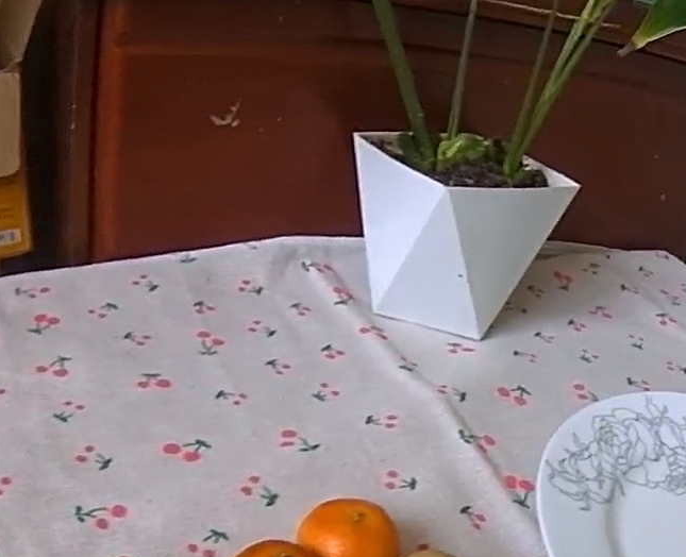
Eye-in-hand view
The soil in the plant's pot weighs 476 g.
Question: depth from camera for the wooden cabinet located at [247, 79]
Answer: 0.381 metres.

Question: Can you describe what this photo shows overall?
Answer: A plant in a white faceted pot stands on a pale cloth printed with small cherries. Orange fruits and part of a white plate with a floral line drawing are at the front of the view. Behind them is a dark reddish-brown surface, with part of a cardboard box at the left edge.

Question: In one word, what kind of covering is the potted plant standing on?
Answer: Tablecloth

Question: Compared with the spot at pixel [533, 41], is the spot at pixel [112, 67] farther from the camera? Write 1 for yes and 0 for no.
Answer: 0

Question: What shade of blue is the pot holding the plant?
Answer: It's white, not blue.

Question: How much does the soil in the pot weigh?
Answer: 476 g

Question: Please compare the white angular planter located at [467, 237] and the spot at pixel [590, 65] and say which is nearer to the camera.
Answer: The white angular planter located at [467, 237].

